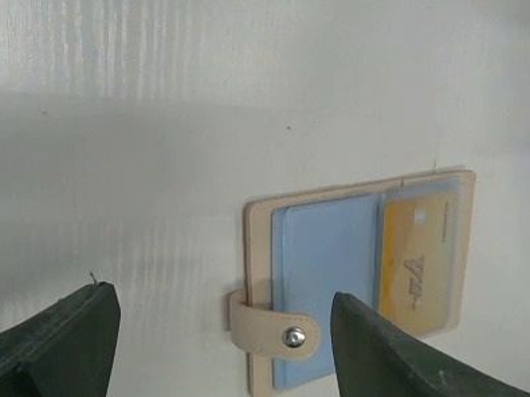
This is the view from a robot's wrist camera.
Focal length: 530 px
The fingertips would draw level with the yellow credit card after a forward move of 10 cm.
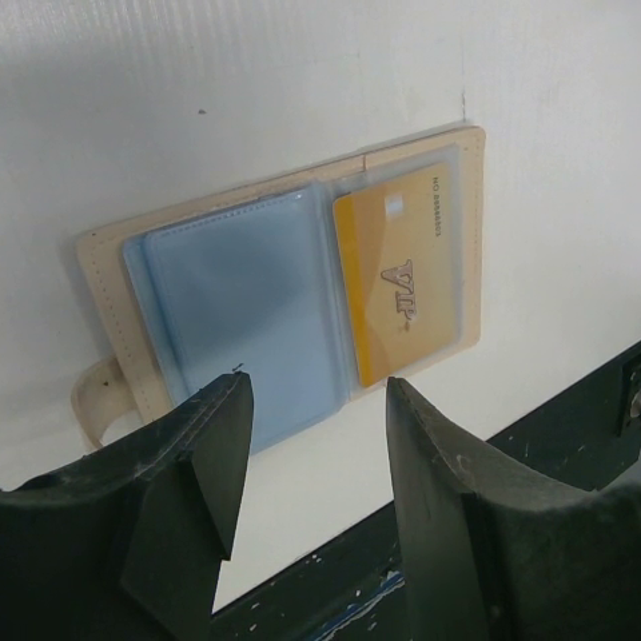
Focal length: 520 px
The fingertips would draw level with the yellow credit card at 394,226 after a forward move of 8 cm.
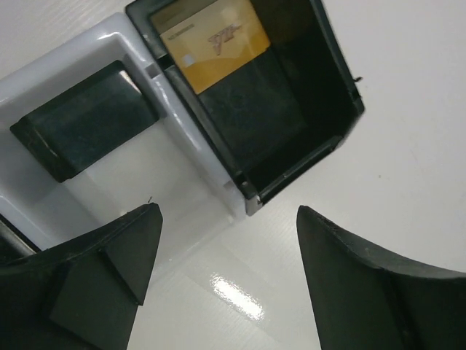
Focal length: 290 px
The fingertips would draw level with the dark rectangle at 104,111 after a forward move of 10 cm.
